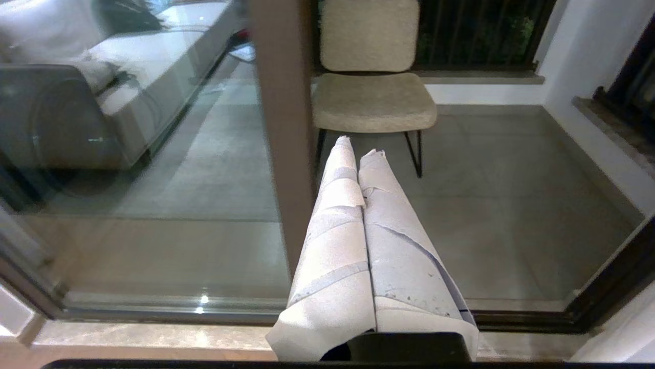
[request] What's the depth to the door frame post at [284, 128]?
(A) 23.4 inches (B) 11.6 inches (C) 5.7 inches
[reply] (A) 23.4 inches
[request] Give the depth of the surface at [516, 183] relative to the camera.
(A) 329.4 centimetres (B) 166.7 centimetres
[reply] (B) 166.7 centimetres
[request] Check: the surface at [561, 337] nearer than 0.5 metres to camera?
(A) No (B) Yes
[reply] (A) No
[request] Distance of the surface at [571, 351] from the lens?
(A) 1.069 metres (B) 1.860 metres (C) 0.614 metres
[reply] (A) 1.069 metres
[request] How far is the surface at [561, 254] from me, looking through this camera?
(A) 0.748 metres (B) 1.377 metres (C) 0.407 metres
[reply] (B) 1.377 metres
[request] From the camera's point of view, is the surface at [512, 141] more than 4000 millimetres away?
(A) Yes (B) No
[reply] (B) No
